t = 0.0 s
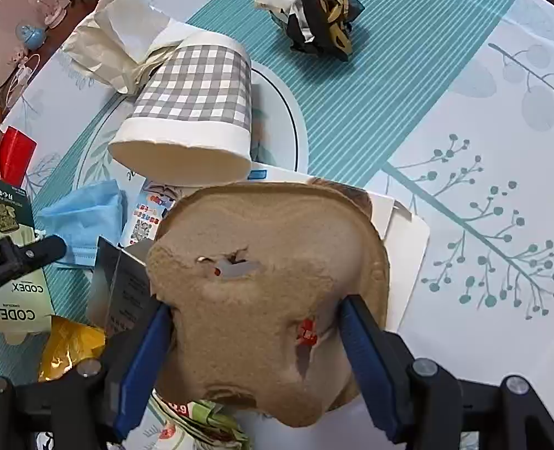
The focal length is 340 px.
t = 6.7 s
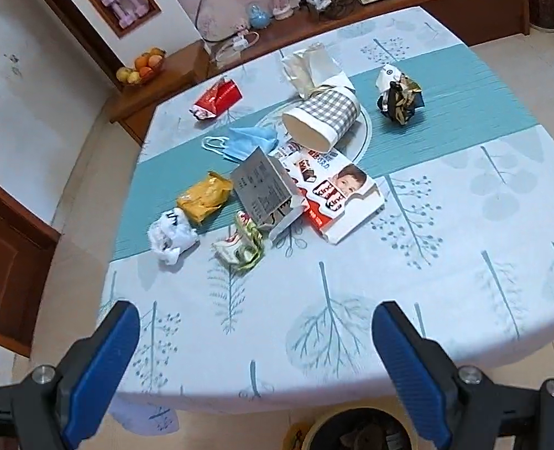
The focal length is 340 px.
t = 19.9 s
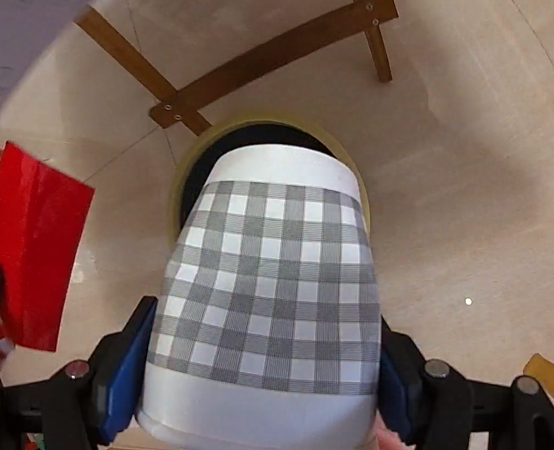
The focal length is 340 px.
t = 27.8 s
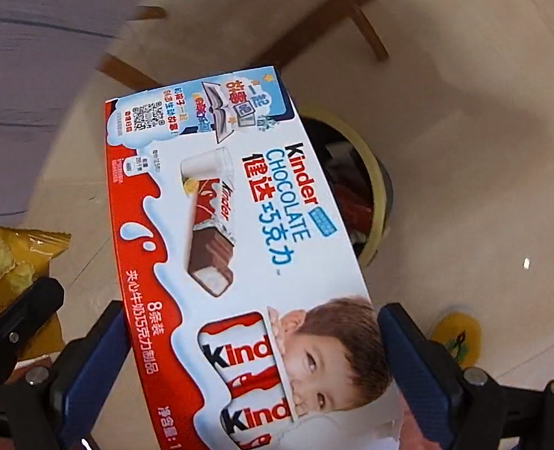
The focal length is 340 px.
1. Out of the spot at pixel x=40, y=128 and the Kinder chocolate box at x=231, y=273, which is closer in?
Kinder chocolate box at x=231, y=273
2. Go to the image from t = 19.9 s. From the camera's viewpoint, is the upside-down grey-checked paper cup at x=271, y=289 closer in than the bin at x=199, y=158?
Yes.
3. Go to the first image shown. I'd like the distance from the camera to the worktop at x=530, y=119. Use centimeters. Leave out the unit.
15.5
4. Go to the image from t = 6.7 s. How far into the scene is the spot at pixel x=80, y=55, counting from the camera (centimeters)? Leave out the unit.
258.0
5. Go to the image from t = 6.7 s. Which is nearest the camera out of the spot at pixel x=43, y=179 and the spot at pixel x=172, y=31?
spot at pixel x=172, y=31
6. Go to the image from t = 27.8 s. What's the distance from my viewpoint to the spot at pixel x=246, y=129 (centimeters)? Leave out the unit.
12.9
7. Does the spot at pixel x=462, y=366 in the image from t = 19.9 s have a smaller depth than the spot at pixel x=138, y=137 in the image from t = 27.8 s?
No.
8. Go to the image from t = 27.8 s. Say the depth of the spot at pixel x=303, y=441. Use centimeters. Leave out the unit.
9.1
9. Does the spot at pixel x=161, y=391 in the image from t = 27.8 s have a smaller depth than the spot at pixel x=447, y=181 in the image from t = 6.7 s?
Yes.
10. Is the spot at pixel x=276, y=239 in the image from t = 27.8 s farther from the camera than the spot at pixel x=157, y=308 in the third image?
Yes.
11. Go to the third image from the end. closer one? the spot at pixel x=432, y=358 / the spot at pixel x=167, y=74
spot at pixel x=432, y=358
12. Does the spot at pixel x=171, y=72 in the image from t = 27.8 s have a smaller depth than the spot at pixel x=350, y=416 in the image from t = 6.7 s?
No.
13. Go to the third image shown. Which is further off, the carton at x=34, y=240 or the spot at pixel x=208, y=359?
carton at x=34, y=240
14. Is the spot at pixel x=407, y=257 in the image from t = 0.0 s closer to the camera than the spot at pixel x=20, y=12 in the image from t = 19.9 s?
No.
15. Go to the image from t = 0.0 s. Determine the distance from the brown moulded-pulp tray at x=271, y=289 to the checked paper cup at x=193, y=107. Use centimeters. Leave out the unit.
11.3
